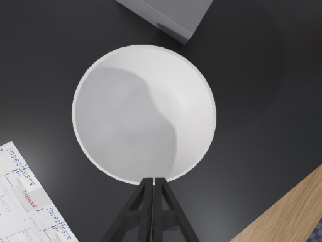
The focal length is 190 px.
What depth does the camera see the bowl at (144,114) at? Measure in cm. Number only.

23.0

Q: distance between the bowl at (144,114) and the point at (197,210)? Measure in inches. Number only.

6.2

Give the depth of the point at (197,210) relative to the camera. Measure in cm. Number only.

26.8

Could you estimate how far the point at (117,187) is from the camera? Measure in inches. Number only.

10.3

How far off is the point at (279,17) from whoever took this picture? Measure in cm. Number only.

20.5

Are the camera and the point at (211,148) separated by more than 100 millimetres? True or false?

True

